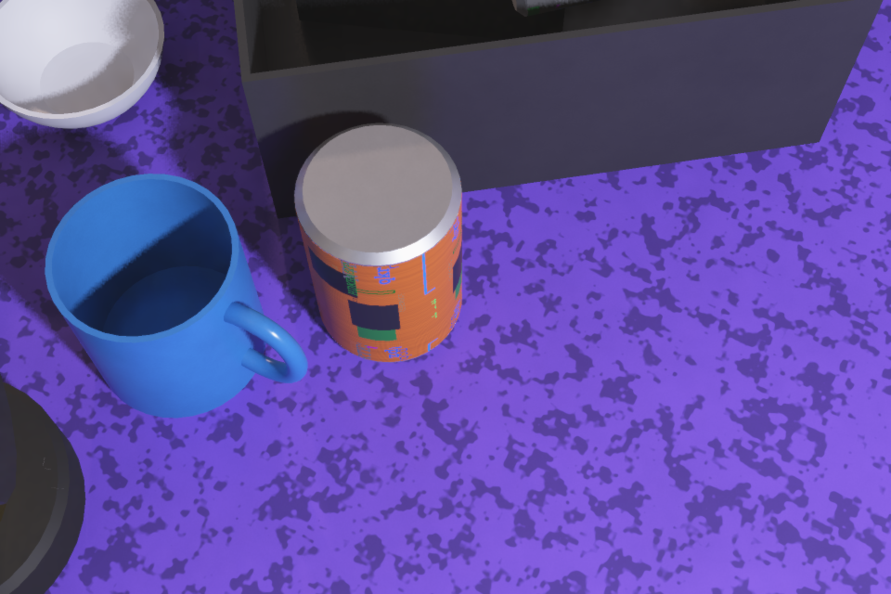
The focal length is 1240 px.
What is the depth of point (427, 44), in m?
0.71
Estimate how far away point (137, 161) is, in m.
0.68
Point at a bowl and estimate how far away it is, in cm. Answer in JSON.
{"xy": [77, 58], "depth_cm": 71.0}
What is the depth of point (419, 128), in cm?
61.0
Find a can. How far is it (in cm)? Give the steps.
Pixel: (383, 239)
Opposite edges: (303, 243), (461, 243)
Apparent size = 461 − 303 = 158 px
True size ≈ 7.1 cm
Distance from the camera = focal length × true size / apparent size = 1240 × 7.1 / 158 = 55.7 cm
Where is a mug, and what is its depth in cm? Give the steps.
Pixel: (156, 284)
Opposite edges: (103, 186), (220, 405)
Apparent size = √((220 − 103)² + (405 − 186)²) = 248 px
True size ≈ 12.1 cm
Distance from the camera = focal length × true size / apparent size = 1240 × 12.1 / 248 = 60.5 cm
